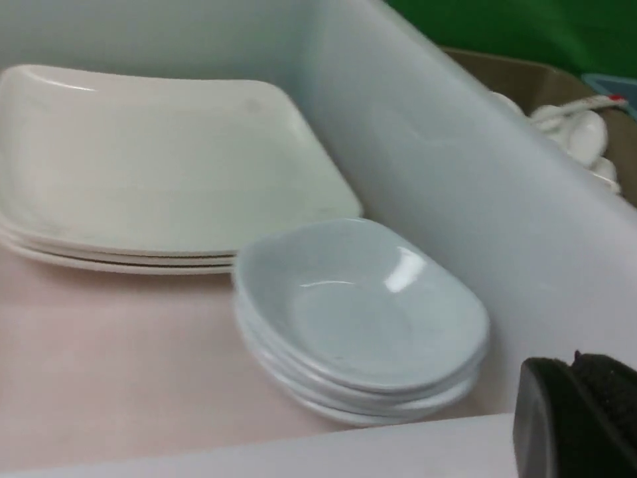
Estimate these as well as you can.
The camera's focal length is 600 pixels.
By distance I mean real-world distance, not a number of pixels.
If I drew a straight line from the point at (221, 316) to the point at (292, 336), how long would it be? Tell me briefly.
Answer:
It comes to 0.067 m.
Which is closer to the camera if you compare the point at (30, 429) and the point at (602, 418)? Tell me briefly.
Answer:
The closer one is the point at (602, 418).
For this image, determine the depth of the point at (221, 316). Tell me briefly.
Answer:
That's 0.365 m.
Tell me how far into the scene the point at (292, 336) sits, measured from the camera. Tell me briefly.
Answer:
It's about 0.315 m away.
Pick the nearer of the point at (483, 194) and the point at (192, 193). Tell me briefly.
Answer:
The point at (483, 194) is nearer the lens.
